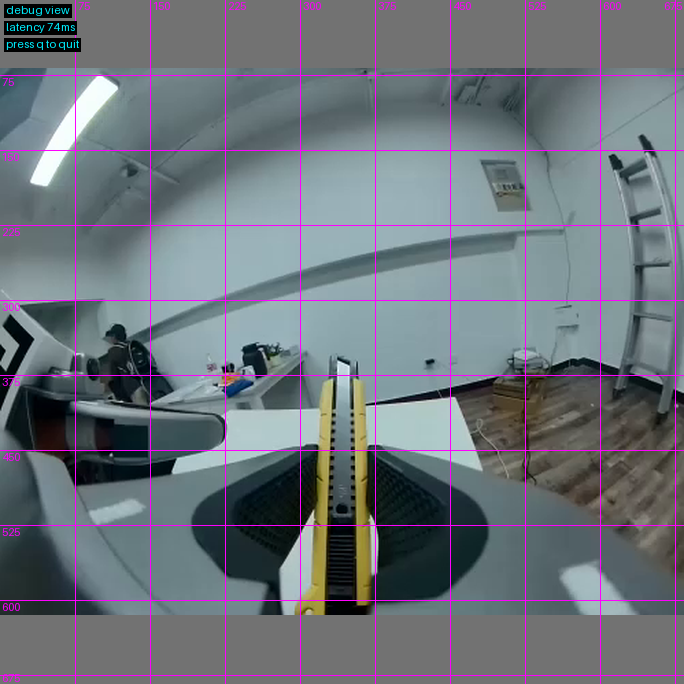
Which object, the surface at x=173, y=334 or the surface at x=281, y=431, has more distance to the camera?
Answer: Farther: the surface at x=173, y=334
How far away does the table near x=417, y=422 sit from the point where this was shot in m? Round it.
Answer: Approximately 0.4 meters.
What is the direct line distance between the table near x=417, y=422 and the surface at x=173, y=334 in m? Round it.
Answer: I'd say 2.9 meters.
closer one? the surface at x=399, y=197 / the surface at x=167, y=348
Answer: The closer one is the surface at x=399, y=197.
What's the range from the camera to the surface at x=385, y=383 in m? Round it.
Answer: Estimated at 2.0 meters.
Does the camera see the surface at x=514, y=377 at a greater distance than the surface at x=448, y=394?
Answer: No
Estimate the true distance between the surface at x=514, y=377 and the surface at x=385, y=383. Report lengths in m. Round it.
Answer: That's roughly 1.1 meters.
